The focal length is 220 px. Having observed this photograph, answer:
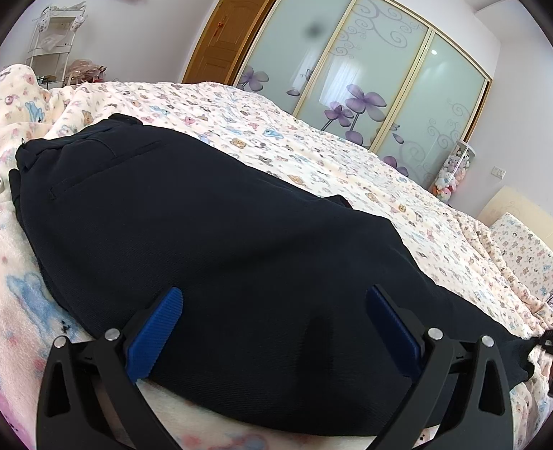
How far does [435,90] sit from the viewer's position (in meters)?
1.49

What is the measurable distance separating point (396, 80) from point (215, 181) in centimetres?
232.2

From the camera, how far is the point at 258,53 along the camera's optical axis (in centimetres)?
174.8

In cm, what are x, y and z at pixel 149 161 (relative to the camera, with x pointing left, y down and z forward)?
(10.5, -5.3, 15.5)

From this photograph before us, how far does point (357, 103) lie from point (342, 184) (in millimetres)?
1856

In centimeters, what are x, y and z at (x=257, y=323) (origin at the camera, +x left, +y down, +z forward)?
(1.0, 5.4, 11.2)

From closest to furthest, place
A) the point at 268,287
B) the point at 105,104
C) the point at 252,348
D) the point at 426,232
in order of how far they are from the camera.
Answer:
the point at 252,348 < the point at 268,287 < the point at 105,104 < the point at 426,232

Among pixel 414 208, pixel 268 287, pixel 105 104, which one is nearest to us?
pixel 268 287

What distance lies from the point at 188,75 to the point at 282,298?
3.39 metres

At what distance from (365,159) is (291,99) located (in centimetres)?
130.2

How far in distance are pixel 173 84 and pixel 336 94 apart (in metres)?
1.79

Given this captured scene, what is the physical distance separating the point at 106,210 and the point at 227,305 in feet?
0.31

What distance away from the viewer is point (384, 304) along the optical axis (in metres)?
0.09

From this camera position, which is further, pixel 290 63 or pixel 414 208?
pixel 290 63

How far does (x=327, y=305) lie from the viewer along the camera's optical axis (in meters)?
0.13

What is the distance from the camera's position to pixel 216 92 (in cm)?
63.6

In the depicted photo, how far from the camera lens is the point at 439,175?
67.17 inches

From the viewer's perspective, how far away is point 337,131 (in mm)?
1980

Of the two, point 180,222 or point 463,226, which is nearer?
point 180,222

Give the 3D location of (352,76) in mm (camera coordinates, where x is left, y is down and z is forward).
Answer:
(-733, -1430, 1681)

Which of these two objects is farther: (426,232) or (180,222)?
(426,232)

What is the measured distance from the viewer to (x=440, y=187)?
168.6cm

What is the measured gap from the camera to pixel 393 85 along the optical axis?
1.61 meters
